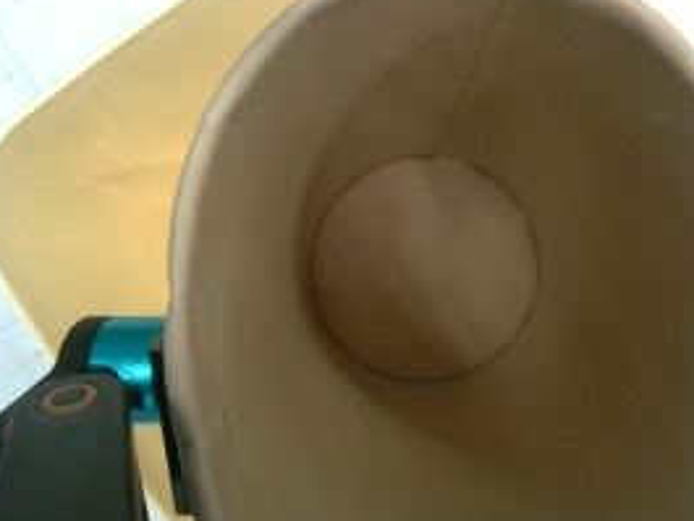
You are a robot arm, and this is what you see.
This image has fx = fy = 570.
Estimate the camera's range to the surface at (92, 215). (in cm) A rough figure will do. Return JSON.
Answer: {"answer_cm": 17}
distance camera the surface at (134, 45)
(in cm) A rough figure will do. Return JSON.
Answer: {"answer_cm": 13}
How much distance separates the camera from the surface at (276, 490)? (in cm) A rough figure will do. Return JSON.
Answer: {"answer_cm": 7}
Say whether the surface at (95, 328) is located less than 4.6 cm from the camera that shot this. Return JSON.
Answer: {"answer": false}
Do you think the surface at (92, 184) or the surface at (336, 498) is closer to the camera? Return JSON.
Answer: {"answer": "surface at (336, 498)"}
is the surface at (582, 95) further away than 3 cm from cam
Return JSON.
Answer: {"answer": true}
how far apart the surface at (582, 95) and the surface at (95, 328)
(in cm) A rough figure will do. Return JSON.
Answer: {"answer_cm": 7}
